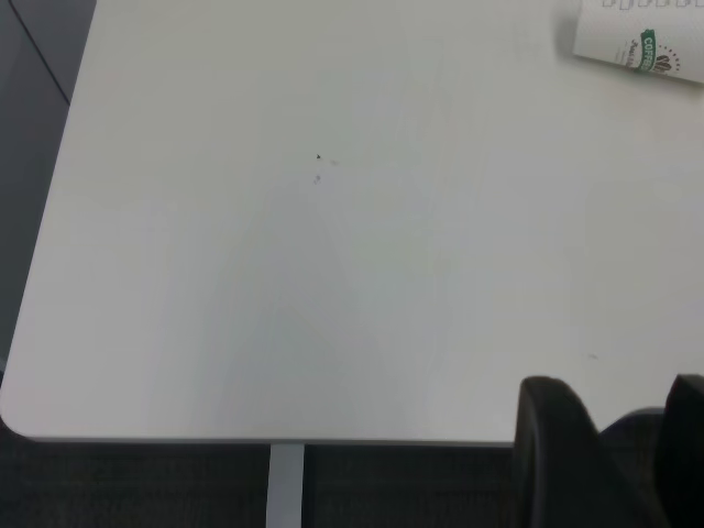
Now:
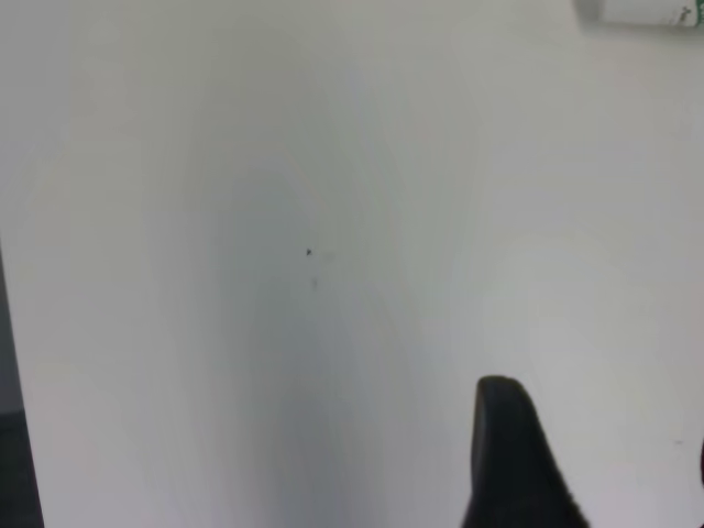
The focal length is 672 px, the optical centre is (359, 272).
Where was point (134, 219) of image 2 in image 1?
[188, 110]
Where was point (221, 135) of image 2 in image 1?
[277, 70]
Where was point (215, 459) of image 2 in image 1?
[194, 298]
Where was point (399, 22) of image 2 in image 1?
[434, 29]
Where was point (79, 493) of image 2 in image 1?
[63, 301]
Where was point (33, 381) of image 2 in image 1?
[58, 206]
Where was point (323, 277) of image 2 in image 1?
[329, 182]
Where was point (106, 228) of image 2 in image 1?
[163, 111]
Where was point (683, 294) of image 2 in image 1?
[618, 252]
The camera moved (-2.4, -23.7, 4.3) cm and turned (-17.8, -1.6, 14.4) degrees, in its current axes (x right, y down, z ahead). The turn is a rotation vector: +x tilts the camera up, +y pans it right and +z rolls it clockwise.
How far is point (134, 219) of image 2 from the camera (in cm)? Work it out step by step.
Match in image 1: (188, 110)
Lens distortion: small
Without the rotation = (188, 110) rotated by (17.8, 1.6, -14.4) degrees = (121, -78)
Shift in y = -78 - 219 = -297 px
Pixels from centre = -78 - 272 = -350 px
Depth = (focal length · move down - pixels from centre · move ahead) / shift = (672 · (-23.7) - (-350) · 4.3) / (-297) = (-15926.4 - (-1505)) / (-297) = -14421.4 / (-297) = 48.6 cm
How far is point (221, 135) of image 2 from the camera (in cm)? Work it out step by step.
Match in image 1: (277, 70)
Lens distortion: small
Without the rotation = (277, 70) rotated by (17.8, 1.6, -14.4) degrees = (201, -155)
Shift in y = -155 - 135 = -290 px
Pixels from centre = -155 - 272 = -427 px
Depth = (focal length · move down - pixels from centre · move ahead) / shift = (672 · (-23.7) - (-427) · 4.3) / (-290) = (-15926.4 - (-1836.1)) / (-290) = -14090.3 / (-290) = 48.6 cm
